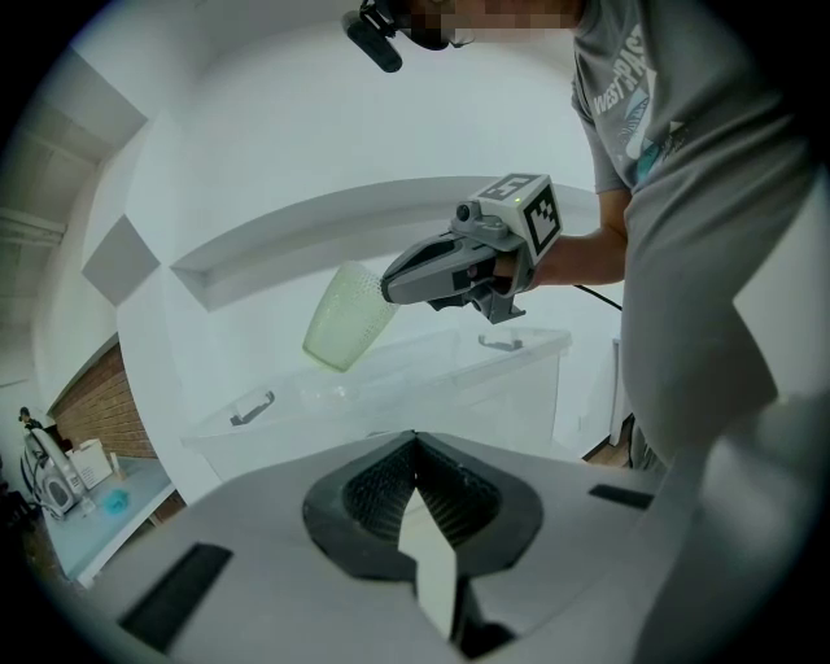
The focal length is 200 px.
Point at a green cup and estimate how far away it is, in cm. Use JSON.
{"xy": [346, 319], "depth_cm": 18.5}
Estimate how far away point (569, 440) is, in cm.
80.0
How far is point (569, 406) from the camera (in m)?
0.774
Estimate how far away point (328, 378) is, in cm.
60.6
